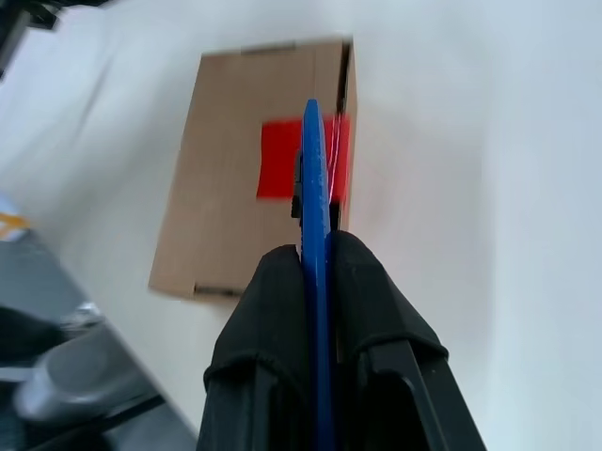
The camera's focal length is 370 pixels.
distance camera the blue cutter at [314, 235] 8.1 cm
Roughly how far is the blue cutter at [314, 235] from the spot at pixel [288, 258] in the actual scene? 0.8 cm
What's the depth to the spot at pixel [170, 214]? 18.7 cm
